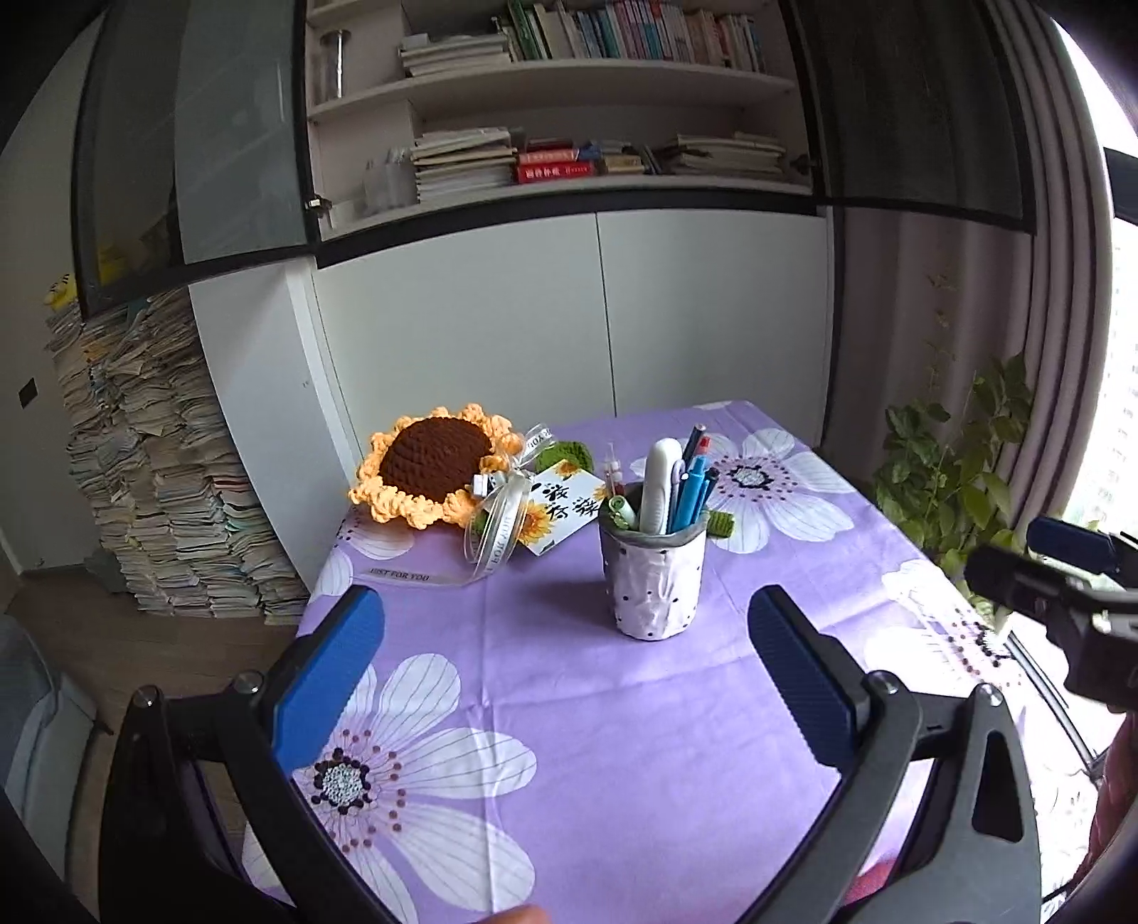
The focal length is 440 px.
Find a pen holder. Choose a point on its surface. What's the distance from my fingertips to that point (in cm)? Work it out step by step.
Where the fingertips would meet: pixel (571, 578), depth ≈ 13.1 cm
Pen holder: pixel (653, 576), depth ≈ 26.3 cm
Ahead = object depth − fingertip depth = 26.3 − 13.1 = 13.2 cm
Right of the fingertips ≈ 5.2 cm
Down from the fingertips ≈ 3.5 cm
Distance = √(ahead² + right² + down²) = √(13.2² + 5.2² + 3.5²) = 14.6 cm
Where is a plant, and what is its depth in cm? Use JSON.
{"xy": [946, 495], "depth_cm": 50.0}
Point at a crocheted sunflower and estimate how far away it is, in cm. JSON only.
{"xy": [417, 473], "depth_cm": 43.3}
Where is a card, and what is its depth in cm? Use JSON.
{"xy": [567, 495], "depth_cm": 41.9}
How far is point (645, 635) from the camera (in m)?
0.293
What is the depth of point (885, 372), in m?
0.748
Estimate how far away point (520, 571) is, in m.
0.377
